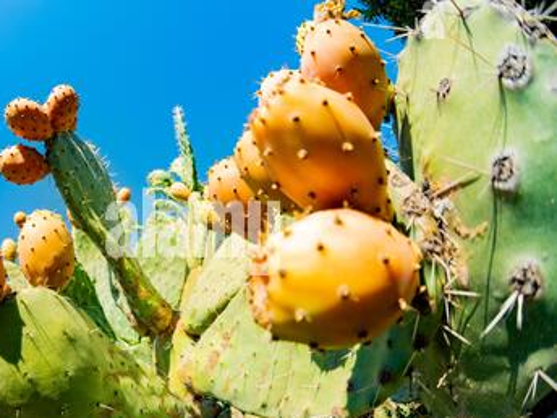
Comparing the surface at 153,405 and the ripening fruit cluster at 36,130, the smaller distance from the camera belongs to the surface at 153,405.
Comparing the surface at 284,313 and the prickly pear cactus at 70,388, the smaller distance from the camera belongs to the surface at 284,313.
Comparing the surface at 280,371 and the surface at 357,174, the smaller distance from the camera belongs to the surface at 357,174.
